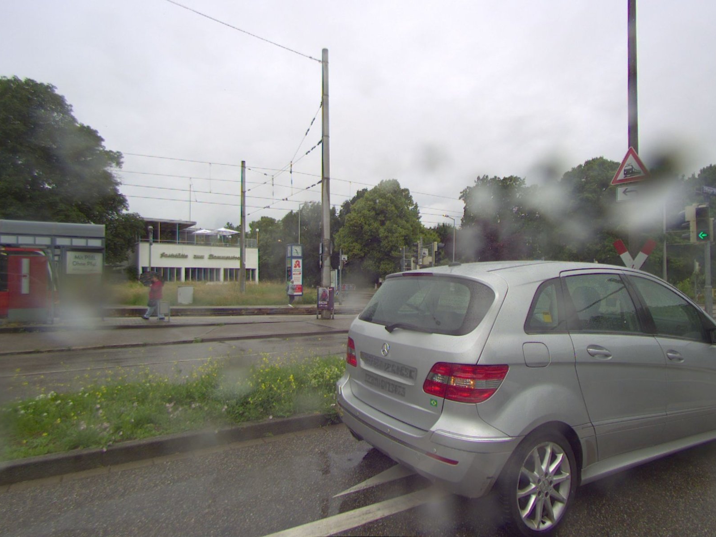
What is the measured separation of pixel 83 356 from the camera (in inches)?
559

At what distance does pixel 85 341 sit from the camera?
11.4 m

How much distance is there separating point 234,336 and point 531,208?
245 ft

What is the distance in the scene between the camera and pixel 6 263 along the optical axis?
13.2 meters

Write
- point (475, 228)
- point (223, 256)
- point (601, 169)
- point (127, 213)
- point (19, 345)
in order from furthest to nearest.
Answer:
point (475, 228), point (223, 256), point (127, 213), point (19, 345), point (601, 169)

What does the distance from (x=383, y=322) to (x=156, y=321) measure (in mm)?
13598

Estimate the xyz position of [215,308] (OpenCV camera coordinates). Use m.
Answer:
(-7.71, 2.08, 24.20)

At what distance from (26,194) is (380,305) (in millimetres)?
45125

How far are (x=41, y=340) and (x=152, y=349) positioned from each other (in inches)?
184

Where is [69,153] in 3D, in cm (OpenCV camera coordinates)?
(-2635, -1010, 4112)

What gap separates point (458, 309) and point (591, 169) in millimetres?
8780

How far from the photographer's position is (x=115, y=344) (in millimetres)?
11531

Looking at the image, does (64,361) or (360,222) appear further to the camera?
(360,222)

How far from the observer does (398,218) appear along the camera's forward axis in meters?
65.8

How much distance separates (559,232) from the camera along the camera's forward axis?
5845 centimetres

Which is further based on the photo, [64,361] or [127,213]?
[127,213]

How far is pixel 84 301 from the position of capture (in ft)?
47.2

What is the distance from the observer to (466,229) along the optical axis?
5694 centimetres

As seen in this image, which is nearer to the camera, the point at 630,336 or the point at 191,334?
the point at 630,336

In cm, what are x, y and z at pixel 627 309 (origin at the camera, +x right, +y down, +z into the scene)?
(191, 28, 307)

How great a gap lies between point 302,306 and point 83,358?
1257 centimetres

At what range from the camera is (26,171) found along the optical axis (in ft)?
125

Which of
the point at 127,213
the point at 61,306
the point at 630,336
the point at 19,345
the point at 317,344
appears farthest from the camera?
the point at 127,213
